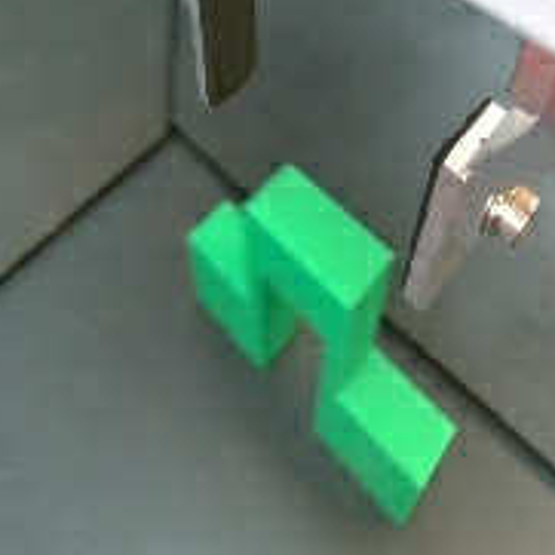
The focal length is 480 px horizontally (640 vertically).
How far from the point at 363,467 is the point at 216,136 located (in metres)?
0.210

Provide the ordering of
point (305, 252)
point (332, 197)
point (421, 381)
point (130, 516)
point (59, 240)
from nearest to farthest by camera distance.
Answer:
point (305, 252), point (130, 516), point (421, 381), point (332, 197), point (59, 240)

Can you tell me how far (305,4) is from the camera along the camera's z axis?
1.059ft

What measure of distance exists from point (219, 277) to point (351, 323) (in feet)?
0.324

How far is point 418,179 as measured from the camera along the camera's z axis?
28.9 cm

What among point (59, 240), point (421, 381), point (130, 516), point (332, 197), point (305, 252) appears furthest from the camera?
point (59, 240)

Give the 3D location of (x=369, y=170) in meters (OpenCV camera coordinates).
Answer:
(0.058, -0.051, 0.303)

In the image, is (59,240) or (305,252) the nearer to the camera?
(305,252)

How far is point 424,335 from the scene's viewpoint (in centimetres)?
28.7

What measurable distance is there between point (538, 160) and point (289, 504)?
0.652ft

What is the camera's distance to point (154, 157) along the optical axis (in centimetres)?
37.5

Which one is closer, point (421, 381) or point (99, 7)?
point (421, 381)

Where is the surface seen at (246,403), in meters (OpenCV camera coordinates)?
(-0.018, 0.055, 0.282)

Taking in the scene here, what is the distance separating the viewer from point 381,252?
0.203 meters

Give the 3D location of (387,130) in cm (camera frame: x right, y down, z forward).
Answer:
(6.9, -6.9, 29.8)

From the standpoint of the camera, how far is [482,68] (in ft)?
0.894

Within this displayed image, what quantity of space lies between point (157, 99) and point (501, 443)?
0.300 m

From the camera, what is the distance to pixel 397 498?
237mm

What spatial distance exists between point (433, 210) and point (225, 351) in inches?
7.79

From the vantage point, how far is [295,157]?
32.7 centimetres

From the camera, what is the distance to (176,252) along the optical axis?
0.332 meters

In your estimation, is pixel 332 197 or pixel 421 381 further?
pixel 332 197

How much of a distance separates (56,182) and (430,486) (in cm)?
28.0
